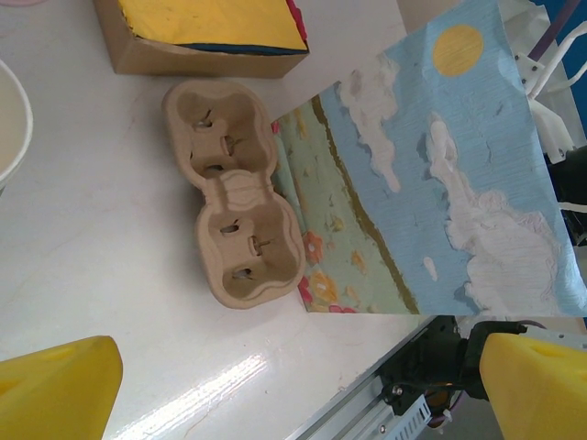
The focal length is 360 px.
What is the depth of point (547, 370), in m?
0.07
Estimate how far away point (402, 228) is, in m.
0.28
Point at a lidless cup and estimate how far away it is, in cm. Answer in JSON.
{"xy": [9, 119], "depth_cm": 17.7}
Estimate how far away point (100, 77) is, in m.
0.32
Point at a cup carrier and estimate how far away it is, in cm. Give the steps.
Position in the image: (234, 215)
Edges: (206, 80), (266, 302)
Span in the image = sqrt((266 - 206)^2 + (302 - 80)^2) = 230 px
True span: about 21.1 cm
Depth = focal length * true span / span in the image = 360 * 21.1 / 230 = 33.0 cm
